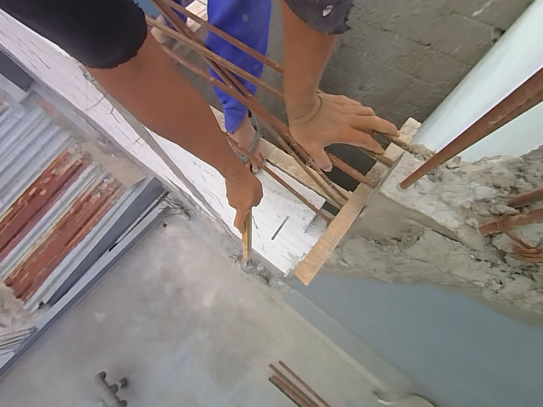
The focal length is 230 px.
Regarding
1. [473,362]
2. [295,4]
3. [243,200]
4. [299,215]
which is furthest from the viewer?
[473,362]

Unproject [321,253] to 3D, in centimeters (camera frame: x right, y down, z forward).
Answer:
(8.5, 8.4, 39.7)

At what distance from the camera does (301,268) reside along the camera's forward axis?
0.391 m

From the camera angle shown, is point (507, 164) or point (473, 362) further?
point (473, 362)

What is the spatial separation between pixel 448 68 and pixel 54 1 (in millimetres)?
1853

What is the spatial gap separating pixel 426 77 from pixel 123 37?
1.809 meters

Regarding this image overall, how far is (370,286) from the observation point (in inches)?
84.92

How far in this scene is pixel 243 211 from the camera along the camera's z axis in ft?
1.724

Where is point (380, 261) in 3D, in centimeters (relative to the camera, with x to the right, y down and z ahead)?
(21.5, 11.5, 46.2)

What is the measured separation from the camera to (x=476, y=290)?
292 mm

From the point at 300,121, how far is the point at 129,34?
0.789 feet

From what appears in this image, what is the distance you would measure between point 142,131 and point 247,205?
866mm

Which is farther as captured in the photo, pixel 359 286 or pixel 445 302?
pixel 359 286

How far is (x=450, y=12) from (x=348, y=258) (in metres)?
1.484

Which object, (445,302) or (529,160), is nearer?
(529,160)

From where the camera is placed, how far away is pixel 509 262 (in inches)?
10.73

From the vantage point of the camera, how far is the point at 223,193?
42.90 inches

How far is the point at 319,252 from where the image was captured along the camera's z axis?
397mm

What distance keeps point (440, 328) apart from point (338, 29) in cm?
200.2

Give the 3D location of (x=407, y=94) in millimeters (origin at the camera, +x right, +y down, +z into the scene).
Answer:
(1003, -805, 1724)

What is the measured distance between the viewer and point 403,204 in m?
0.317

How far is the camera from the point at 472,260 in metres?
0.293

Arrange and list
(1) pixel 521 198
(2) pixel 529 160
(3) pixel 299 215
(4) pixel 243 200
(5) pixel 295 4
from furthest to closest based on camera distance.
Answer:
1. (3) pixel 299 215
2. (4) pixel 243 200
3. (2) pixel 529 160
4. (1) pixel 521 198
5. (5) pixel 295 4
